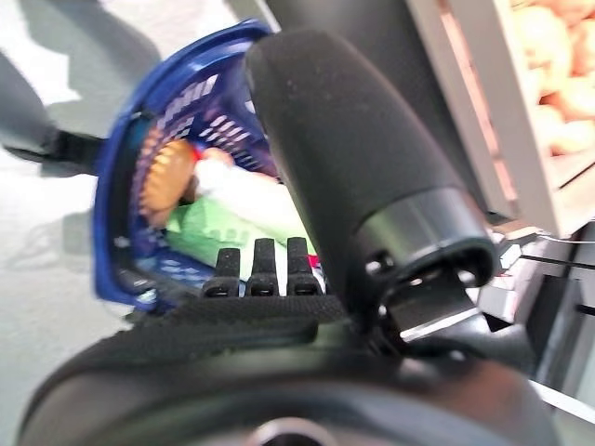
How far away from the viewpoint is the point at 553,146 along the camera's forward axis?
43.6cm

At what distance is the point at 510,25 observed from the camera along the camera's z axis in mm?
277

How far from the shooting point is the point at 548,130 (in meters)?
0.415

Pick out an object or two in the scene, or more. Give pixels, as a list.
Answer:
- basket [112, 196]

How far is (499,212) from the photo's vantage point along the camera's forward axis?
0.471 m

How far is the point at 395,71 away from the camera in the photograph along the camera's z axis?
44.5 cm

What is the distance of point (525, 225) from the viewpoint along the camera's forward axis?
0.434 metres

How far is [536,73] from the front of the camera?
35.9cm

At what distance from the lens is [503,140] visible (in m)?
0.368
